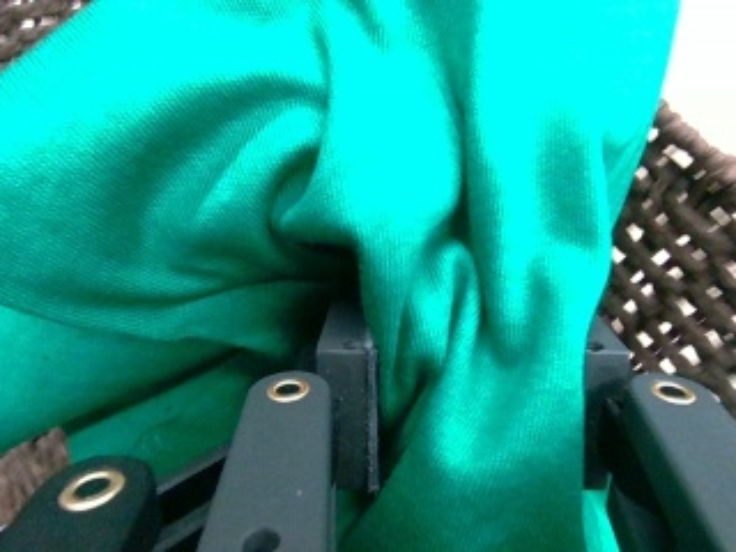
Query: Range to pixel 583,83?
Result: 68 millimetres
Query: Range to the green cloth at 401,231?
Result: 69 millimetres
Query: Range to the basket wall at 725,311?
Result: 135 millimetres
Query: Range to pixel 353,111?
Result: 69 millimetres
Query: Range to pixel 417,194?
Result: 70 millimetres
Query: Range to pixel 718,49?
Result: 372 millimetres
